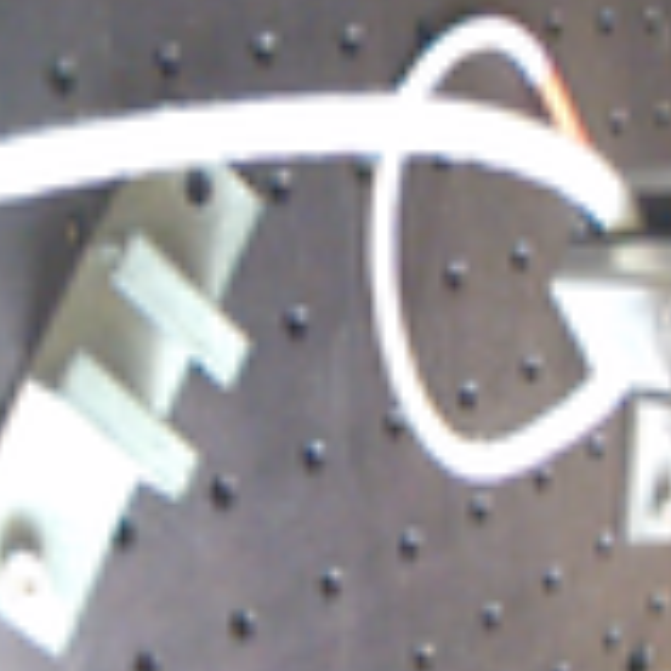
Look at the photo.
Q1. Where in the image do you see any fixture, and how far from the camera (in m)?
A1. (106, 420), 0.16 m

